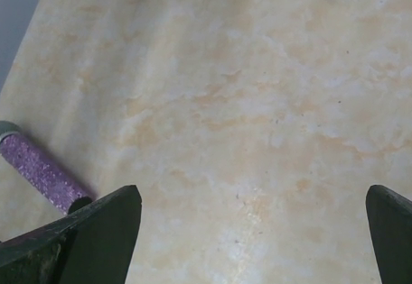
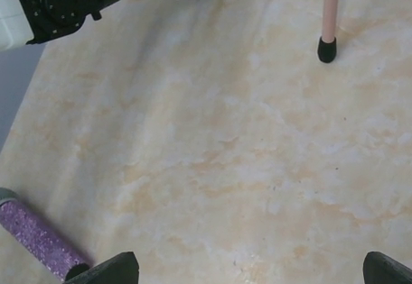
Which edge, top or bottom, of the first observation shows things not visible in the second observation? Bottom
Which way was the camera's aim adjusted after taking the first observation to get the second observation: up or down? Up
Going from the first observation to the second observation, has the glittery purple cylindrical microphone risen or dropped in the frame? Dropped
